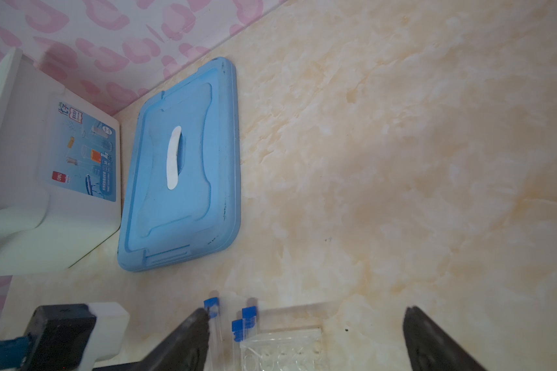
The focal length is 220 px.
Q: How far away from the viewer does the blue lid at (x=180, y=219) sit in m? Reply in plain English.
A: The depth of the blue lid at (x=180, y=219) is 0.329 metres.
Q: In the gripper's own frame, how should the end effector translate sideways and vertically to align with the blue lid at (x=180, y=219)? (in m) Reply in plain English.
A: Aligning the claw with the blue lid at (x=180, y=219) in the gripper's own frame takes 0.184 metres to the left and 0.091 metres down.
